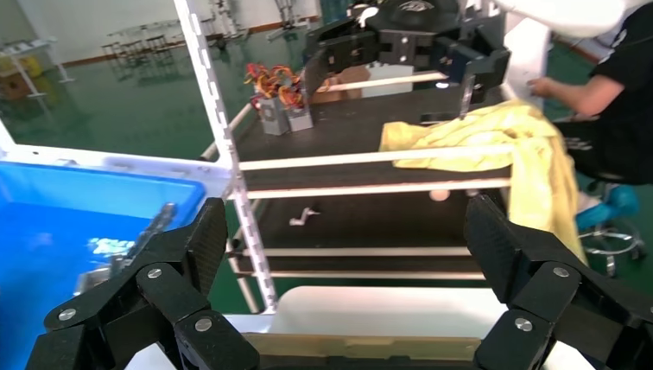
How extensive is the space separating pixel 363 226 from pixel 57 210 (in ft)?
4.12

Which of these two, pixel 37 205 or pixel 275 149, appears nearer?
pixel 37 205

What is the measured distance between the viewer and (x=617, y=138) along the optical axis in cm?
131.5

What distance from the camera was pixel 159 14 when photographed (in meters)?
5.77

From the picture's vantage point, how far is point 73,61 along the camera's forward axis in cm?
605.6

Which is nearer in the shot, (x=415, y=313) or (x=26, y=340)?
(x=26, y=340)

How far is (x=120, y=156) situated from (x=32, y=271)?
0.964ft

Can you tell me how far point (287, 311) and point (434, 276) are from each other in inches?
34.22

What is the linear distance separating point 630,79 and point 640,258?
3.359ft

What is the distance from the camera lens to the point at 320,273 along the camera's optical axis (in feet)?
4.97

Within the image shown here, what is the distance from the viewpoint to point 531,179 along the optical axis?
3.844ft

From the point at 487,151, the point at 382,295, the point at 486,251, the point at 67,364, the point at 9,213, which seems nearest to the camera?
the point at 67,364

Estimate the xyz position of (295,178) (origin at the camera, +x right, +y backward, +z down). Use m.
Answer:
(-0.107, -1.309, -0.022)

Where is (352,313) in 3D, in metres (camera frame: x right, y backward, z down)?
(0.054, -0.774, 0.266)

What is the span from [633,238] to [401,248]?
1.16 meters

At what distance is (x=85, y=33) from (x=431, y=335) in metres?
6.99

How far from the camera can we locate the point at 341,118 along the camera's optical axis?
168.9 cm

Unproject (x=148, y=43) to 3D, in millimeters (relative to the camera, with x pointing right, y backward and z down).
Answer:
(-2817, -5931, -2244)

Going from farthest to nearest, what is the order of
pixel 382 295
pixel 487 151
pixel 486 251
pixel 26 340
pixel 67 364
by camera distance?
1. pixel 487 151
2. pixel 382 295
3. pixel 26 340
4. pixel 486 251
5. pixel 67 364

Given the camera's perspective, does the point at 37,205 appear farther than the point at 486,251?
Yes

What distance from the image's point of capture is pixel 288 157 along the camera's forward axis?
1.41 m

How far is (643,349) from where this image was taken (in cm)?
8.6

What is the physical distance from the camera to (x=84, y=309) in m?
0.09
